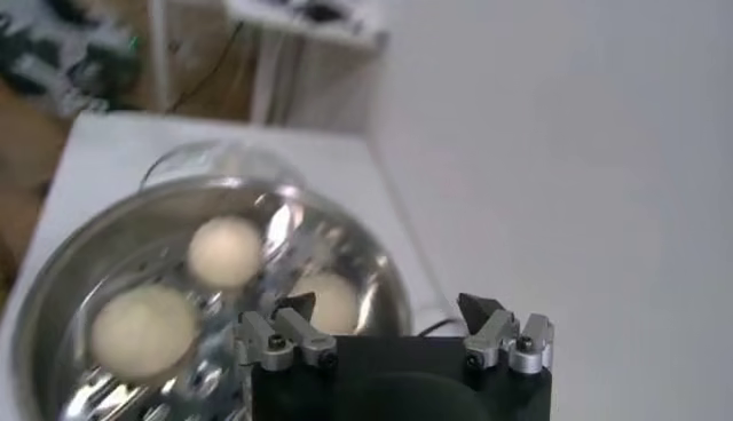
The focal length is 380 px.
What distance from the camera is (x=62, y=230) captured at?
525 millimetres

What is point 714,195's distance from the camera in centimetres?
32.4

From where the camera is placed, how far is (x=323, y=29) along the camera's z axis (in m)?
0.802

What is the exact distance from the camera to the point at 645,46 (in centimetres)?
37.2

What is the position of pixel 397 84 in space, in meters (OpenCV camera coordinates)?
(0.060, -0.290, 0.840)

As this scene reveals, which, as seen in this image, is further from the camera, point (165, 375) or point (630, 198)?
point (630, 198)

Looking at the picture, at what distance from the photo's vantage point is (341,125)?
3.772 feet

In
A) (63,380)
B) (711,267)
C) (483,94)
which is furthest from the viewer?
(483,94)

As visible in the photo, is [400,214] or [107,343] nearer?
[107,343]

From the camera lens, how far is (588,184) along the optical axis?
1.410 ft

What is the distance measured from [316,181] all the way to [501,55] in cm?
39.4

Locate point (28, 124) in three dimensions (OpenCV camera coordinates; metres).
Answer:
(-1.411, -0.374, 1.551)

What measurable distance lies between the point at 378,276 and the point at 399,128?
0.505 meters

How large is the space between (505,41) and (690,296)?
398 millimetres

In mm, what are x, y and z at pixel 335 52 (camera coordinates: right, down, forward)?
(-115, -525, 1219)

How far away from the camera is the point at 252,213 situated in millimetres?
443

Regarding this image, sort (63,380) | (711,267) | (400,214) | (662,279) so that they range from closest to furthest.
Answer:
(63,380) < (711,267) < (662,279) < (400,214)

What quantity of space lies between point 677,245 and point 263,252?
0.410 metres

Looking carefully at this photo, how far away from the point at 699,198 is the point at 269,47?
1474mm

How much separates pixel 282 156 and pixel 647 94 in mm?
603

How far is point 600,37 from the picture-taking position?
415 mm

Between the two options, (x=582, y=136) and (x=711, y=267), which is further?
(x=582, y=136)

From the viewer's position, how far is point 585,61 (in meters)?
0.432
